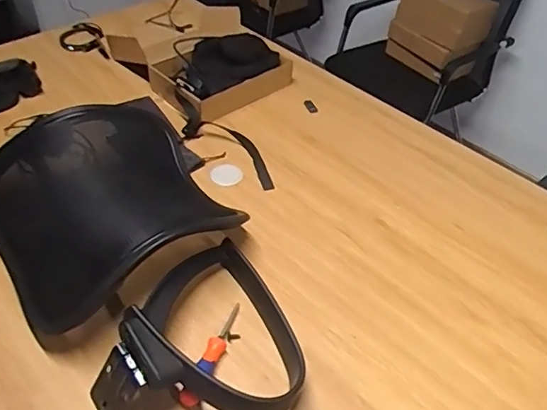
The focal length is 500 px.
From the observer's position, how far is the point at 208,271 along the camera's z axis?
893 millimetres

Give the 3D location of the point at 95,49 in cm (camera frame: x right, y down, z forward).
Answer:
(-51.4, -45.1, 149.1)

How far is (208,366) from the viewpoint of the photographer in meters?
0.766

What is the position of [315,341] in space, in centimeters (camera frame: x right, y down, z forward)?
(6.7, 21.9, 80.9)

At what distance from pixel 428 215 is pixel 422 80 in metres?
1.187

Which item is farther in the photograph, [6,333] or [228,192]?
[228,192]

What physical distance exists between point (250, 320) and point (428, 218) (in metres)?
0.467

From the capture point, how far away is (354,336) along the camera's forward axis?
830 millimetres

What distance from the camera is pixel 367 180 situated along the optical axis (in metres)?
1.105

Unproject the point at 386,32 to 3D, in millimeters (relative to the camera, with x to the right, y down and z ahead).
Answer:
(506, -777, 2244)

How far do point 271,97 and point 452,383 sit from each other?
821 millimetres

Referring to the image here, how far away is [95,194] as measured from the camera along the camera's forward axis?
1022 mm

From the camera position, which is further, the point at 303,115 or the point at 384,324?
the point at 303,115

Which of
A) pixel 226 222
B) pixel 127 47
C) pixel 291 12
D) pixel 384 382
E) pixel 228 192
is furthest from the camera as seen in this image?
pixel 291 12

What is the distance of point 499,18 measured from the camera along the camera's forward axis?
197.1cm

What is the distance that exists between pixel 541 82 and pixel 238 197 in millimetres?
1806

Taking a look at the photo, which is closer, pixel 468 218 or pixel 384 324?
pixel 384 324

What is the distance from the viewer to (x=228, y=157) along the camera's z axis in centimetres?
113.7

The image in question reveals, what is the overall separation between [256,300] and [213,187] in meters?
0.319

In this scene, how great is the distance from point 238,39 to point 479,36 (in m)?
1.158

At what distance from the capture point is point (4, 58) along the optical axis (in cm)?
139.9

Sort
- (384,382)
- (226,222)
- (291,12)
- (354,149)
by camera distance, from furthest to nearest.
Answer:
(291,12)
(354,149)
(226,222)
(384,382)

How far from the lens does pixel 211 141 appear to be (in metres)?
1.173
